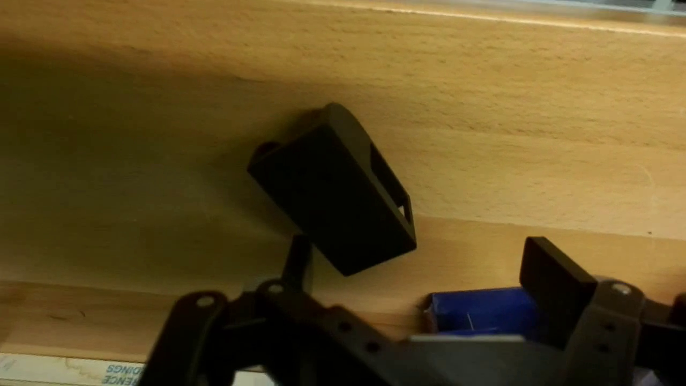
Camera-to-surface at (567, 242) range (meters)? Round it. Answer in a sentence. I'd estimate 0.25 m.
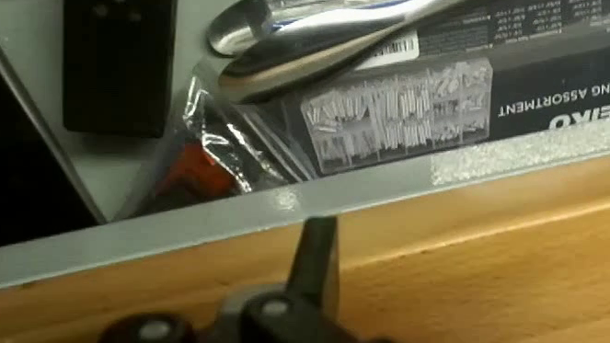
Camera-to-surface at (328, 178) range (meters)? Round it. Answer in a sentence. I'd estimate 0.31 m.
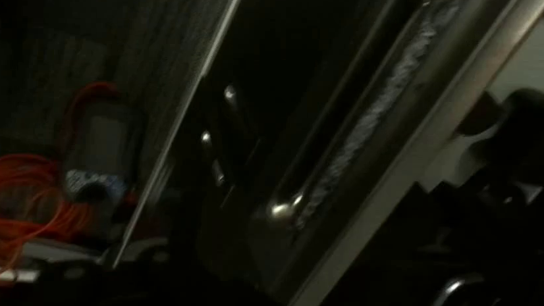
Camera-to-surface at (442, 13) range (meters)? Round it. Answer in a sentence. I'd estimate 0.23 m.
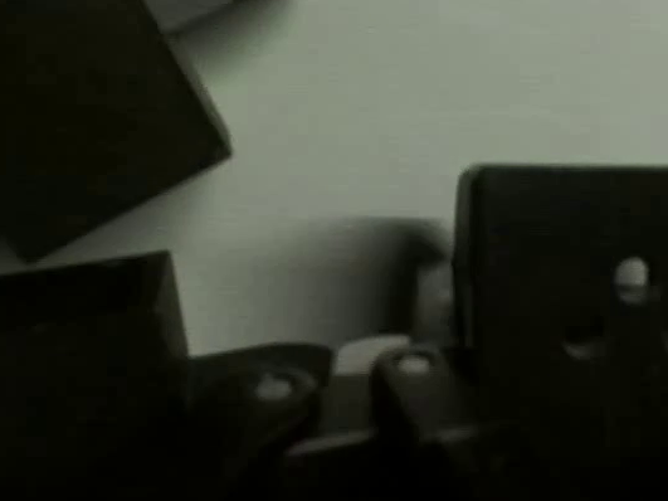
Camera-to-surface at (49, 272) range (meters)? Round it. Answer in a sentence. I'd estimate 0.16 m.
